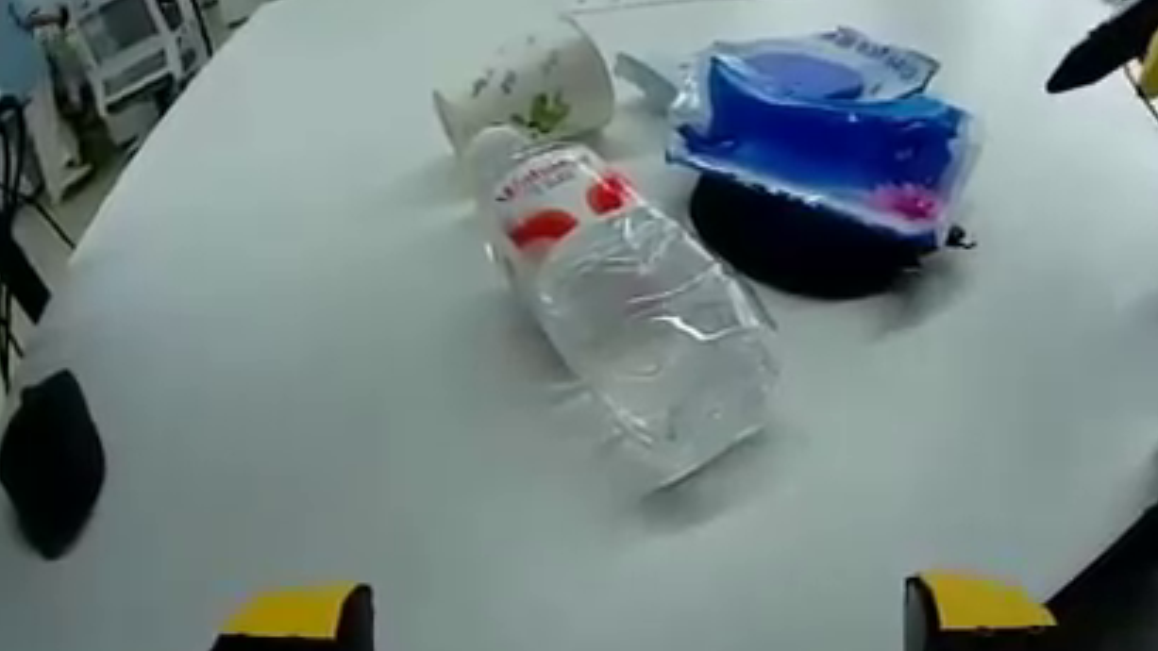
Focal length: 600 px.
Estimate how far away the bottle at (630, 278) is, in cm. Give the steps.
Physical span ~ 5.6 cm
Opposite edges: (547, 337), (691, 236)
Span in the image = sqrt((691 - 547)**2 + (337 - 236)**2) = 176 px
Depth = focal length * physical span / span in the image = 600 * 5.6 / 176 = 19.1 cm
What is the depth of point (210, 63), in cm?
58.8
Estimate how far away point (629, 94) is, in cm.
37.3
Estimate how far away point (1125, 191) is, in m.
0.301
